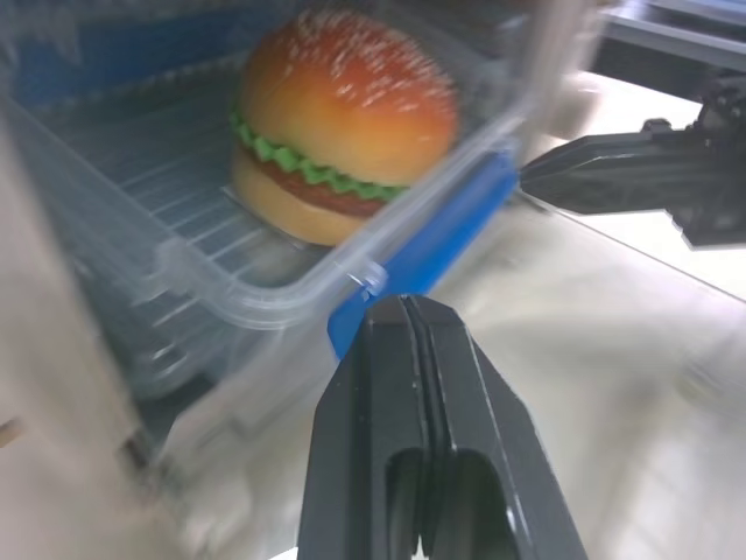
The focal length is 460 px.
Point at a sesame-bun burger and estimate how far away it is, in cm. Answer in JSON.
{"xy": [343, 117], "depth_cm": 18.1}
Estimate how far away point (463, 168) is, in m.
0.21
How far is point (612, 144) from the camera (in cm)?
20.2
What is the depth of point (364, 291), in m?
0.16
